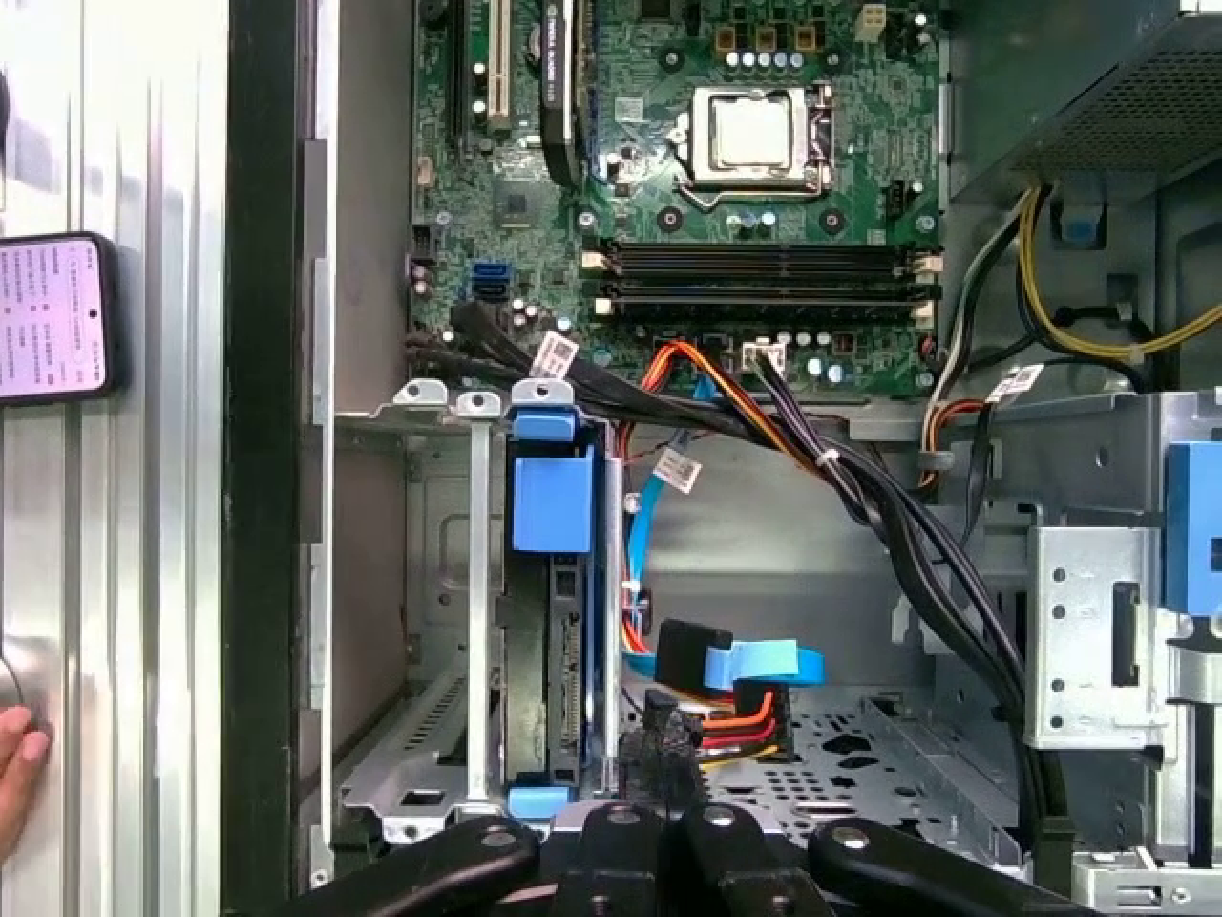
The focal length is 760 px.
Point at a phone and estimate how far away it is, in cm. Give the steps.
Position in the image: (58, 277)
Edges: (53, 236), (61, 400)
Size in pixels = √((61 - 53)² + (400 - 236)²) = 164 px
True size ≈ 7.9 cm
Distance = focal length × true size / size in pixels = 760 × 7.9 / 164 = 36.6 cm
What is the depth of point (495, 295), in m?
0.34
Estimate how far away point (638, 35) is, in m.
0.35
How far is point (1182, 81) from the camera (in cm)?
24.4
